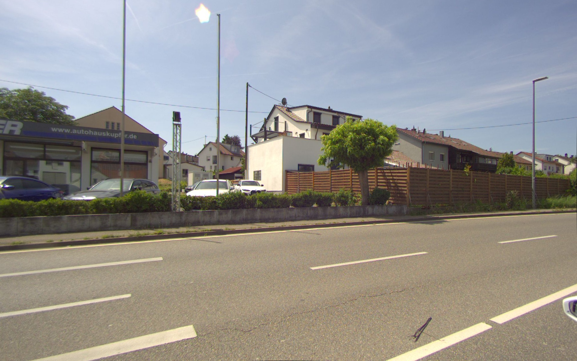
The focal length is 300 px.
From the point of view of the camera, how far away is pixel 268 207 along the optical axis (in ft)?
35.3

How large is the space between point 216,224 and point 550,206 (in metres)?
19.6

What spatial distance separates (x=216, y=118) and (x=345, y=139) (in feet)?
18.1

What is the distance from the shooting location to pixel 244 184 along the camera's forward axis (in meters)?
21.3

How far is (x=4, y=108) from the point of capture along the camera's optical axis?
31.9 meters

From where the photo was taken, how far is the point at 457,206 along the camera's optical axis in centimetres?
1556

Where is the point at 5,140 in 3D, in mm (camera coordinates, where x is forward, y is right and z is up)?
(16706, -16104, 2264)

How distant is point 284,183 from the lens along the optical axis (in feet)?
77.2

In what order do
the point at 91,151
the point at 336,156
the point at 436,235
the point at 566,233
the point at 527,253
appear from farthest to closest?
the point at 91,151 → the point at 336,156 → the point at 566,233 → the point at 436,235 → the point at 527,253

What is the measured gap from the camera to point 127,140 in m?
17.4

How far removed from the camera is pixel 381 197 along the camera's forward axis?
44.0 ft

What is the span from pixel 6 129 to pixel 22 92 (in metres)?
26.7

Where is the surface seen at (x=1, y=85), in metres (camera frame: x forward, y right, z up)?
(33.88, -33.13, 10.63)

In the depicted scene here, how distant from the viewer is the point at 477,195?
55.8 ft

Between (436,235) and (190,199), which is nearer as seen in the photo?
(436,235)

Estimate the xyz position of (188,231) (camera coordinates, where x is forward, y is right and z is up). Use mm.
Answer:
(8160, -2819, -1284)

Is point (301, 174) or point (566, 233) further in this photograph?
point (301, 174)

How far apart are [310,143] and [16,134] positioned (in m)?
18.7

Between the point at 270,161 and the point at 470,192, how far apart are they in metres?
14.7

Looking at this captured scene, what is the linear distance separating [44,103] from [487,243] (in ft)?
153

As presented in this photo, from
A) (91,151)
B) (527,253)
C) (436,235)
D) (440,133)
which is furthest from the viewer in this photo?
(440,133)

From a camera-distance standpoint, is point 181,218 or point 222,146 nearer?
point 181,218

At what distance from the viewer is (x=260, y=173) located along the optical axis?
26.6 metres
